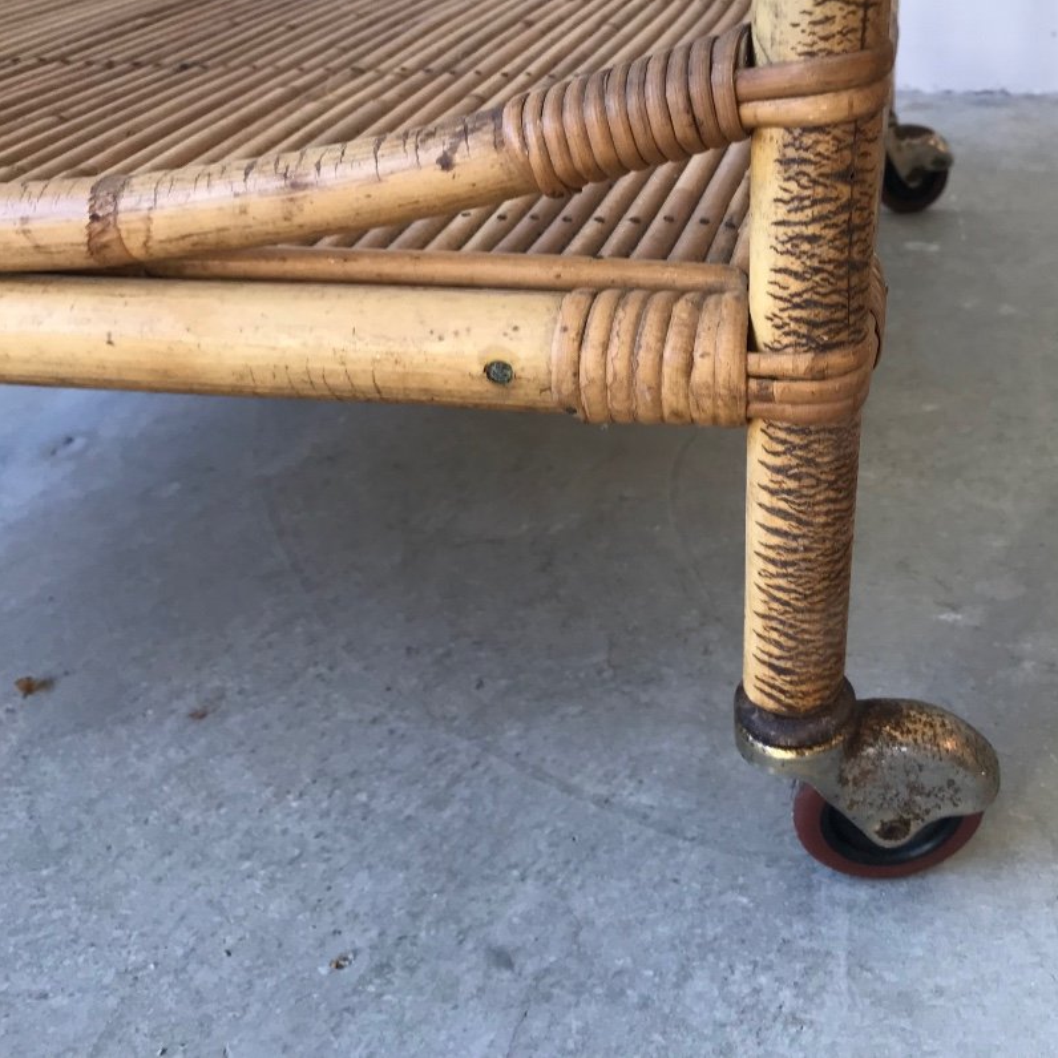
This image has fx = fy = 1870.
> what depth is the caster wheel at (863, 849) at
A: 232 mm B: 474 mm
B: 474 mm
> Quick sanity check: the brass caster housing at (876, 763) more than 200 mm out from the camera?
A: Yes B: No
A: Yes
> Work out how much farther the spot at (211, 729) lies from the camera than the spot at (170, 355) does.
A: 163 mm B: 101 mm
B: 101 mm
